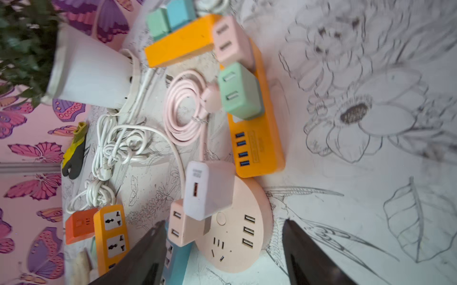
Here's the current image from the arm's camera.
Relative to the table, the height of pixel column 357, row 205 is 0.0 inches.
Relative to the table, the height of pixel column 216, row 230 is 1.0 inches.
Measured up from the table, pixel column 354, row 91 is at 0.0 inches.
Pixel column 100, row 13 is 2.4 inches above the table.
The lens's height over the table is 7.7 inches.
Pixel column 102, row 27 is 1.8 inches above the table.
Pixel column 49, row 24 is 6.2 inches above the table.
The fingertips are 4.4 inches off the table.
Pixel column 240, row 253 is 1.0 inches above the table.
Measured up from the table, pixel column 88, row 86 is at 3.5 inches.
